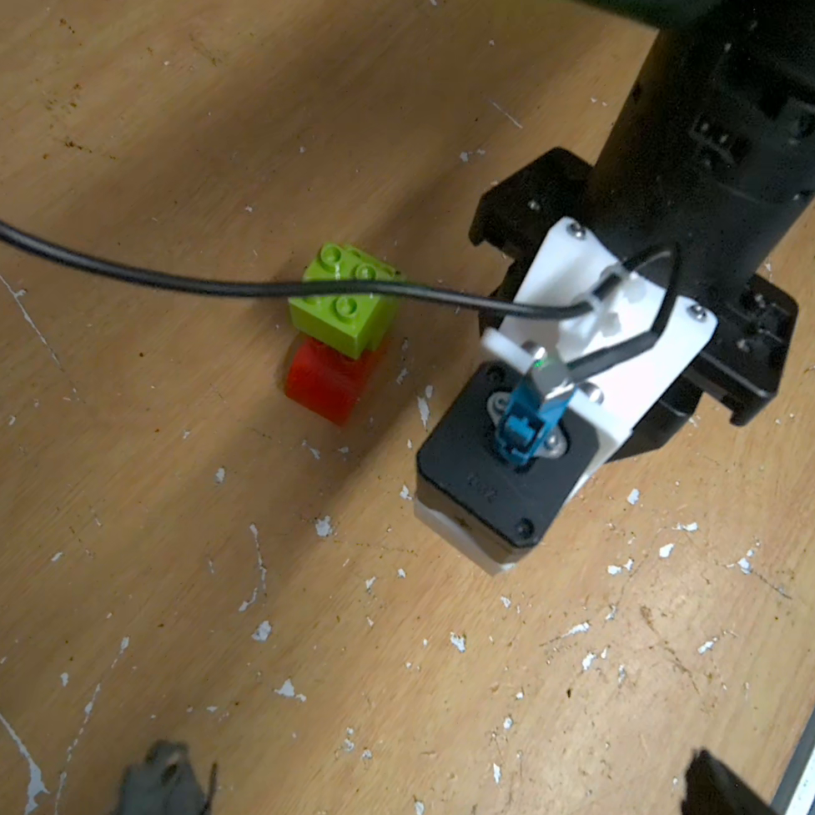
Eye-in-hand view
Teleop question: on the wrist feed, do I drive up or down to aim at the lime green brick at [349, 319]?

To point right at the lime green brick at [349, 319], the image-frame shift for the gripper is up.

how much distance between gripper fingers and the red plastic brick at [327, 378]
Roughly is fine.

The red plastic brick at [327, 378] sits 0.19 m from the gripper's fingertips.

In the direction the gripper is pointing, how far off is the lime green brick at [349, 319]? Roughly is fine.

In the gripper's forward direction, the gap from the tips to the lime green brick at [349, 319] measures 0.16 m.

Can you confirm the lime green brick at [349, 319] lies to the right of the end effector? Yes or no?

no

